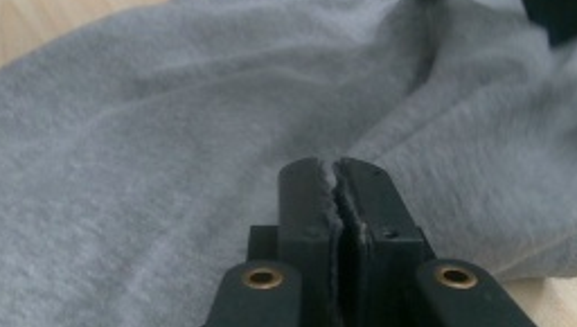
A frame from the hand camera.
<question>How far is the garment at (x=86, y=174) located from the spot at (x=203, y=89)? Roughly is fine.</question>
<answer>5 centimeters.</answer>
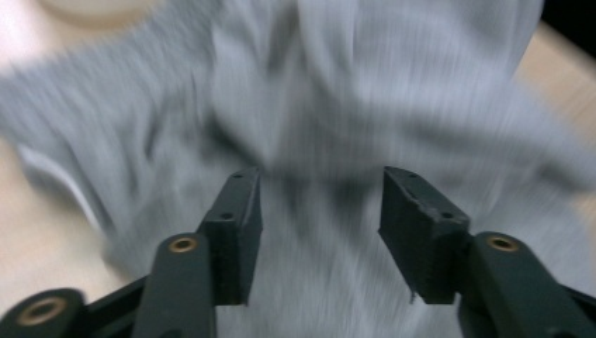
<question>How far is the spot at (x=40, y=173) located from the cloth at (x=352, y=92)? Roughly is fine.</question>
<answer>14 centimeters.</answer>
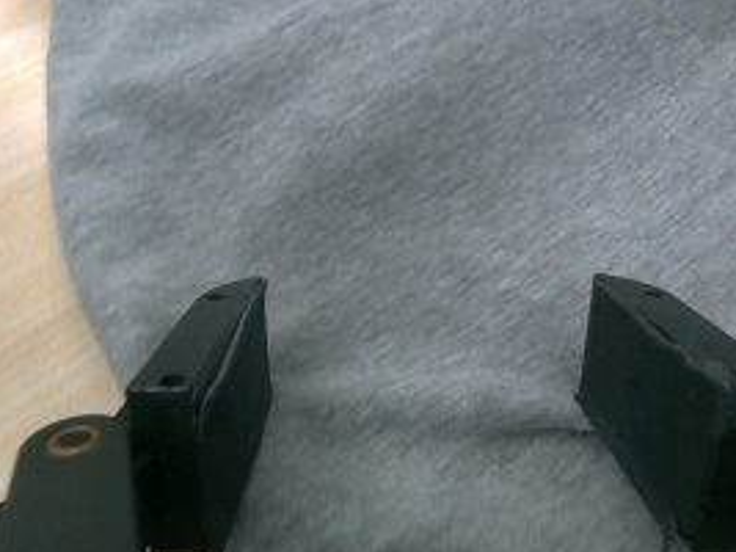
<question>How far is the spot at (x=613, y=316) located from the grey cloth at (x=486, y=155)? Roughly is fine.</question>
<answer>4 centimeters.</answer>
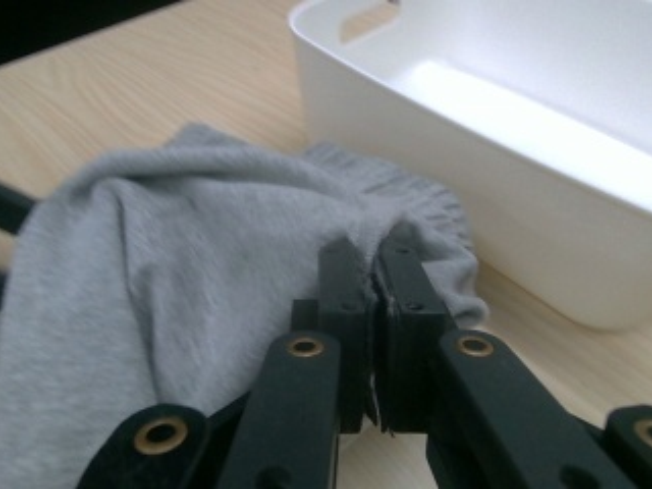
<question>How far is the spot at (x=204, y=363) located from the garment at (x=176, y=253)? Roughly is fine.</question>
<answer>5 centimeters.</answer>
